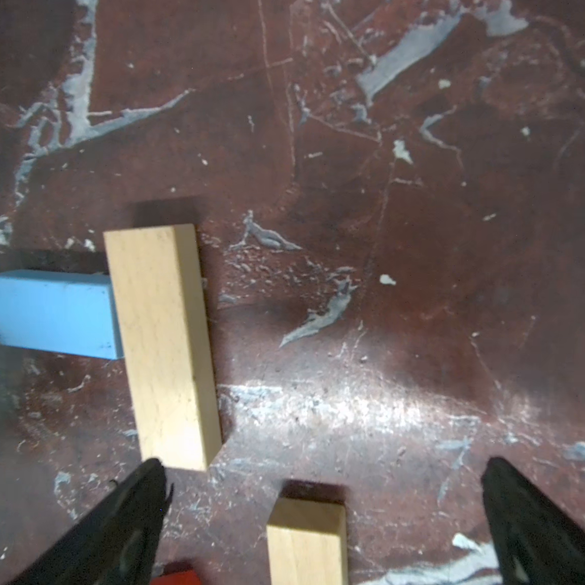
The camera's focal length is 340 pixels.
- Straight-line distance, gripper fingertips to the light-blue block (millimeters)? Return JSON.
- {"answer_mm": 122}
